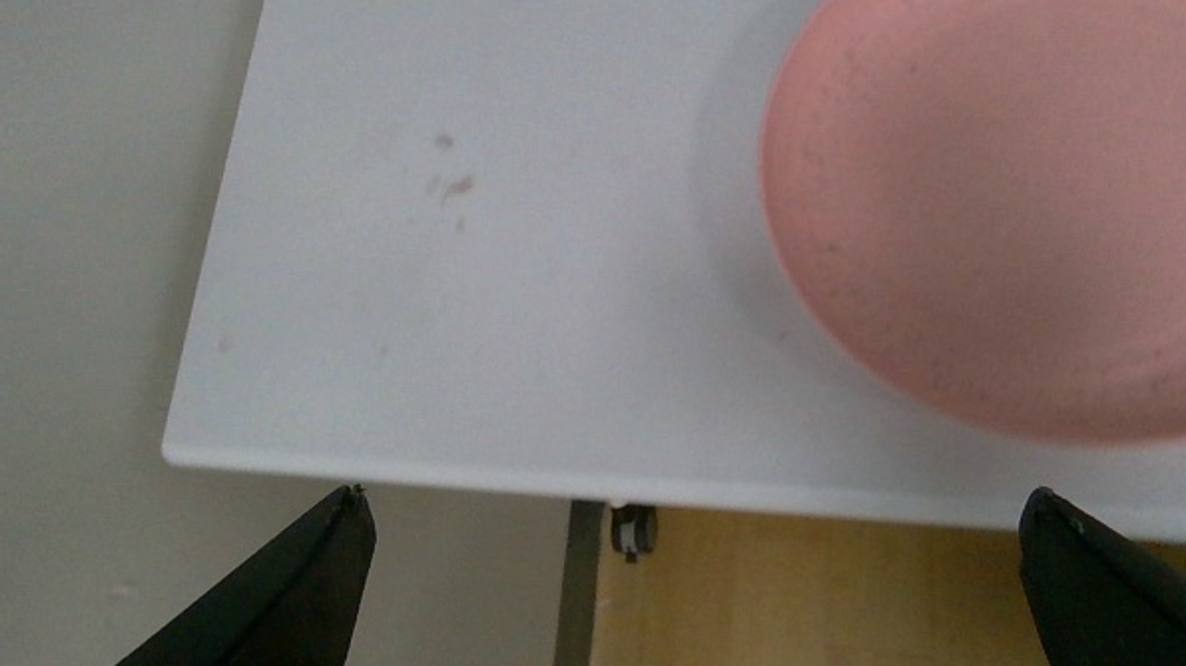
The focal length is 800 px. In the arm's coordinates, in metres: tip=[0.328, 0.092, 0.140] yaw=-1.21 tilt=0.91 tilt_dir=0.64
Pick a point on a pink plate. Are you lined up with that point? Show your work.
Pink plate: at (1025, 154)
Spot straight below the gripper: (864, 602)
Offset right in the picture ≈ 0.094 m
Offset up in the picture ≈ 0.159 m
Picture right, in the arm's axes = (cos(yaw), sin(yaw)) = (cos(-1.21), sin(-1.21)) = (0.353, -0.936)
Picture up, in the arm's axes = (-sin(yaw), cos(yaw)) = (0.936, 0.353)
Move = offset right × picture right + offset up × picture up = 0.094 × (0.353, -0.936) + 0.159 × (0.936, 0.353) = (0.182, -0.032) m
Target = tip + move = (0.328, 0.092) + (0.182, -0.032) = (0.510, 0.060) m
Distance to move = √(0.182² + (-0.032)²) = 0.185 m
Lined up (within 0.02 m)? 0.185 ≥ 0.02, so no
